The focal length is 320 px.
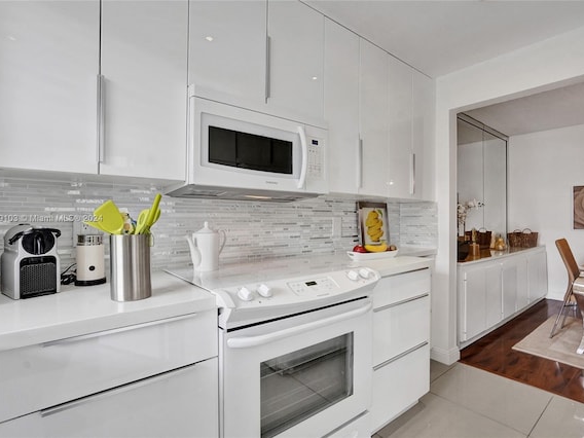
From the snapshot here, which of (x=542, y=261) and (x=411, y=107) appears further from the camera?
(x=542, y=261)

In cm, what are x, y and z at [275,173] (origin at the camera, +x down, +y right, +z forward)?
(-24, -9, 169)

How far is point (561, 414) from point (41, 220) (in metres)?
3.14

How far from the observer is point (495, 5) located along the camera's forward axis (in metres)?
1.83

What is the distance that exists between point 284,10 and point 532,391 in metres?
3.05

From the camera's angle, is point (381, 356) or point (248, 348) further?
point (381, 356)

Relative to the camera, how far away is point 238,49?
61.5 inches

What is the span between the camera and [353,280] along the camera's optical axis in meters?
1.58

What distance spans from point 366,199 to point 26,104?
7.34ft

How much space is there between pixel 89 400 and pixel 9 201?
91 centimetres

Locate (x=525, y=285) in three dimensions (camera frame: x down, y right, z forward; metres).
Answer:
(0.86, 3.03, 4.05)

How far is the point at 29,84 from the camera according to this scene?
109 cm

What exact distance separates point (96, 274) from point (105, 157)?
1.60 feet

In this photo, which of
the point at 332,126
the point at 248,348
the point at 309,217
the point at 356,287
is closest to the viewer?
the point at 248,348

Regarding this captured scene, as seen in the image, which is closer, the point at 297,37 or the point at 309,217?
the point at 297,37

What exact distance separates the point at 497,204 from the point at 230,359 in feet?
16.2

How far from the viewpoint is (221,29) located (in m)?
1.51

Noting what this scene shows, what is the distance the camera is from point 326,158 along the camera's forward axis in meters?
1.88

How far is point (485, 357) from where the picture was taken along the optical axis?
2.85 meters

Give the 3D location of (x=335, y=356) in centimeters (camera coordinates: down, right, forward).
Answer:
(67, 21, 155)

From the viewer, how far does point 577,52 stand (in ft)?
6.71

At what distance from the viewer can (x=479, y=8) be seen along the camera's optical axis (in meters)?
1.86

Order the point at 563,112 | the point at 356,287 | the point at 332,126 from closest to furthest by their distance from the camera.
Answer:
the point at 356,287
the point at 332,126
the point at 563,112
